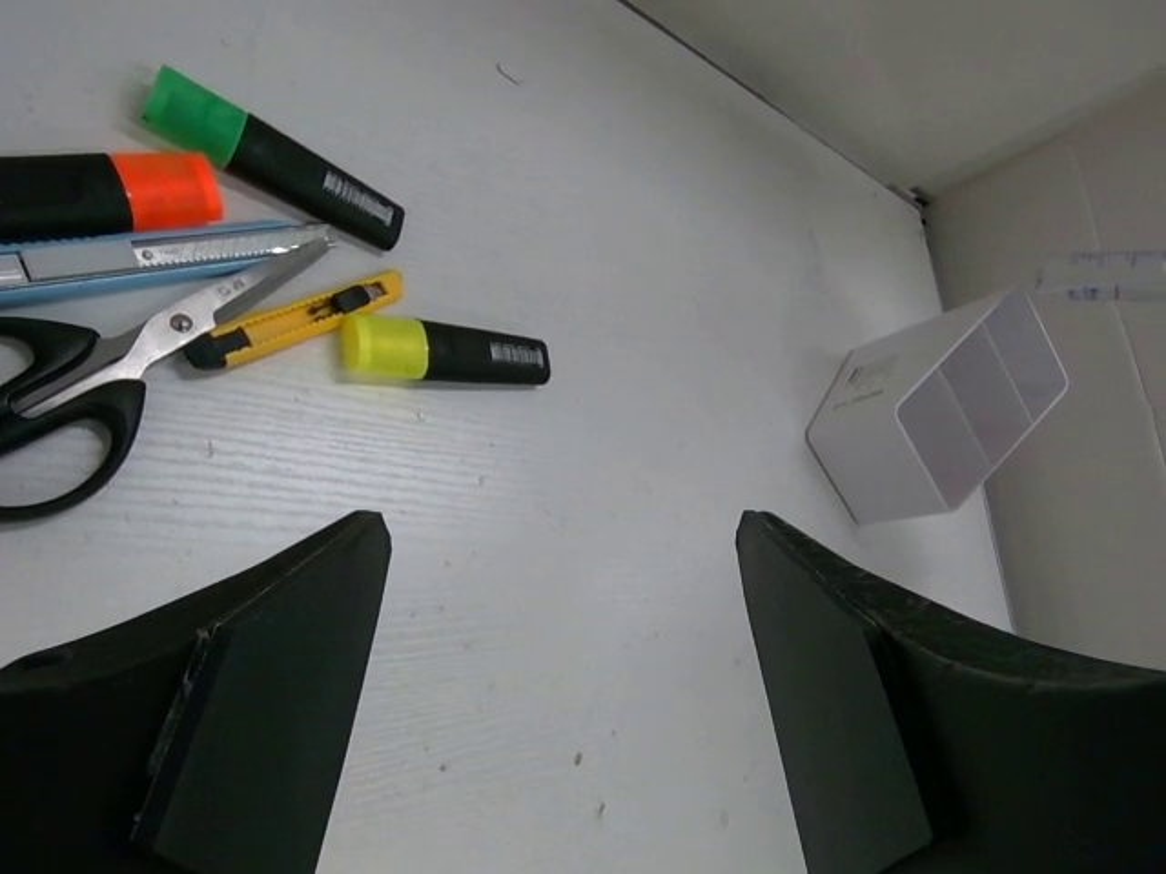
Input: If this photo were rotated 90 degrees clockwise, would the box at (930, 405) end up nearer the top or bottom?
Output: bottom
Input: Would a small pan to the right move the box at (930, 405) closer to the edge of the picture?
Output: no
